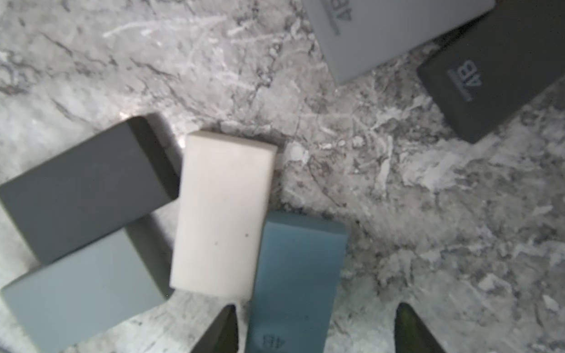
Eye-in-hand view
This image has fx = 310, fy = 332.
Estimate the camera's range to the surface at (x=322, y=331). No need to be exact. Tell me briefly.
Close to 10 cm.
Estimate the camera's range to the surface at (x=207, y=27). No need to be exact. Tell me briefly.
Close to 9 cm.
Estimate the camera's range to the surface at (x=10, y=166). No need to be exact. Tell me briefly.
Close to 11 cm.
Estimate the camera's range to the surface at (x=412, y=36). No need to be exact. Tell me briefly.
Close to 8 cm.
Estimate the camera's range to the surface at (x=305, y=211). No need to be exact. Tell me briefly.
Close to 10 cm.
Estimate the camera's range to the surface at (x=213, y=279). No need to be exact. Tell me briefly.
Close to 10 cm.
